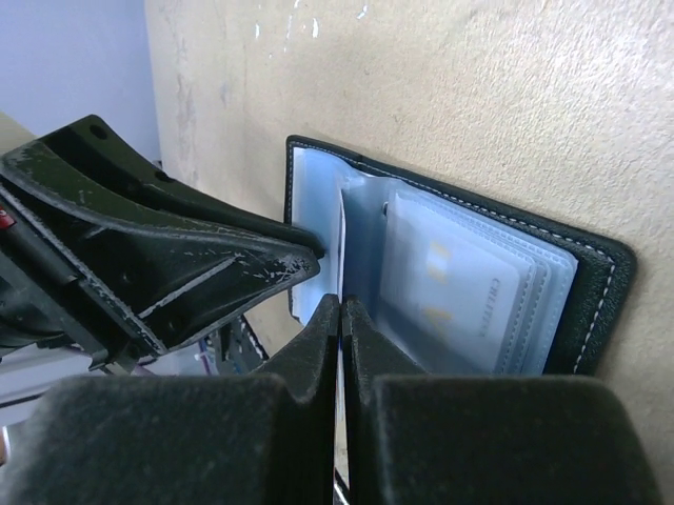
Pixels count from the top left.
**So which is further, point (130, 104) or point (393, 96)?**
point (130, 104)

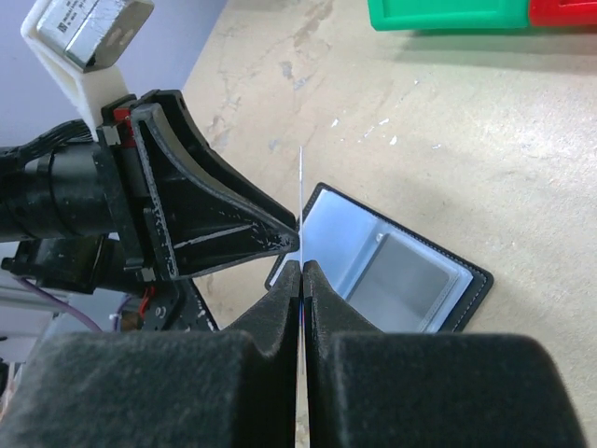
**So which is further, point (576, 47) or point (87, 291)?**
point (87, 291)

